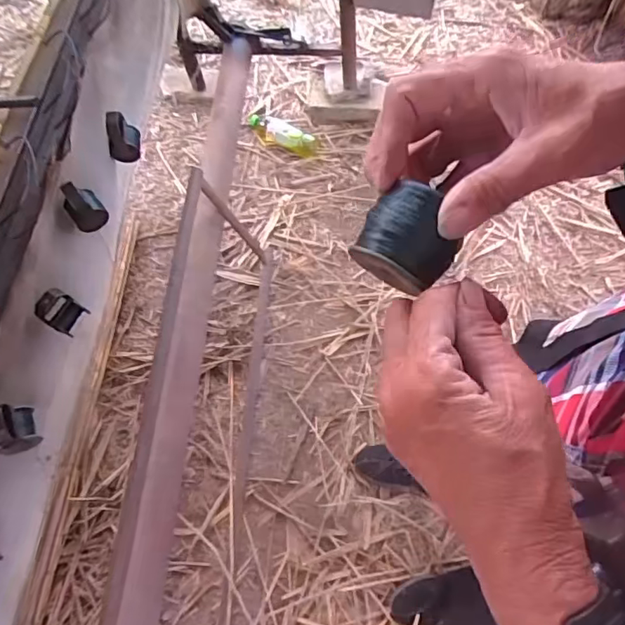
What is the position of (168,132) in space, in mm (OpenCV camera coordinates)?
(-420, -527, 1528)

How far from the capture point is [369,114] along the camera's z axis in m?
1.523

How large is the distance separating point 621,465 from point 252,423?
3.461ft

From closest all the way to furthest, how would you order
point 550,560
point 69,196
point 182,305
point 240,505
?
point 550,560
point 69,196
point 182,305
point 240,505

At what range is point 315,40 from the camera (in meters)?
1.655

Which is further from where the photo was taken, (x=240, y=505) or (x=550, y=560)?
(x=240, y=505)

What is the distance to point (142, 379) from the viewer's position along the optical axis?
1.295 metres

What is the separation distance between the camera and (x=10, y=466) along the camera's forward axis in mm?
747

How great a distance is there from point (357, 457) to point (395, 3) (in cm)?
106.0

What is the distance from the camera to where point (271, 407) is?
126.5cm

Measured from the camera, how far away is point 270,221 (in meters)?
1.415

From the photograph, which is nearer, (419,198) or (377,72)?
(419,198)

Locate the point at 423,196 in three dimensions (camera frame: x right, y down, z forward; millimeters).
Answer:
(54, -56, 252)

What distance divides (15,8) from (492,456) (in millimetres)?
2136

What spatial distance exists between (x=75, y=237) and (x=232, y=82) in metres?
0.710

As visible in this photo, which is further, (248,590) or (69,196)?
(248,590)

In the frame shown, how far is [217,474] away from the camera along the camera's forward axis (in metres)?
1.224

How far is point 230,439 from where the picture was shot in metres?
1.241

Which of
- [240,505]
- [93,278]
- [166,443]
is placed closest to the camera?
[93,278]

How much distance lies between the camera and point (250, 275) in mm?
1361

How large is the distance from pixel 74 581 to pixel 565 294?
1.331m

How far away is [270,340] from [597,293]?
32.78 inches

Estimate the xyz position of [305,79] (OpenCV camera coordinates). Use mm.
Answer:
(-22, -701, 1570)
